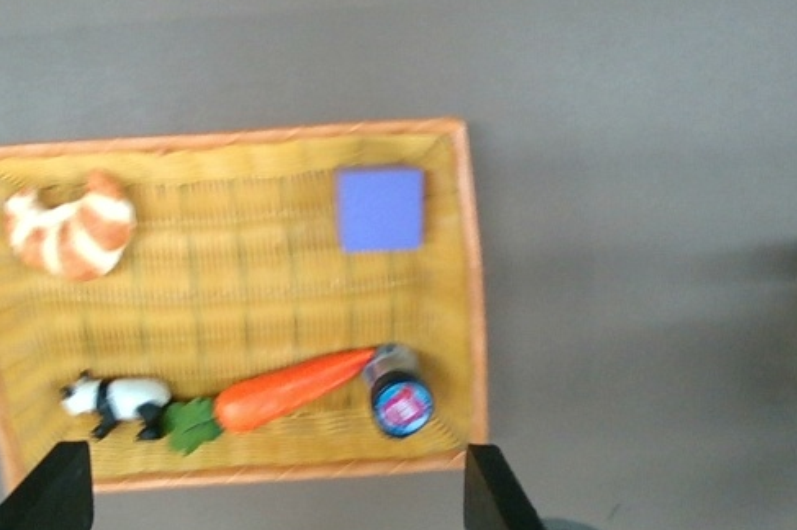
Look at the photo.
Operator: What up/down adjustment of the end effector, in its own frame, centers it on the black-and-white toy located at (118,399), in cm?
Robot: 10.2 down
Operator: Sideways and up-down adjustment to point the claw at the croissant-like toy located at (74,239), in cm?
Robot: 18.0 left, then 3.5 up
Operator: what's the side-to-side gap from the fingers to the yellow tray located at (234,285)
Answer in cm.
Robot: 6.2 left
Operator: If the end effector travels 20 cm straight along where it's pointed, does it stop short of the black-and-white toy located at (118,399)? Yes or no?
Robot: Yes.
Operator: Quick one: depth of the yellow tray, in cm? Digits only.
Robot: 55.1
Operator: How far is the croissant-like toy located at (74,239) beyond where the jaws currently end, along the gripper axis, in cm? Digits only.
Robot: 33.2
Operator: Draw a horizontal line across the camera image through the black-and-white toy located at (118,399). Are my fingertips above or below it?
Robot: Below.
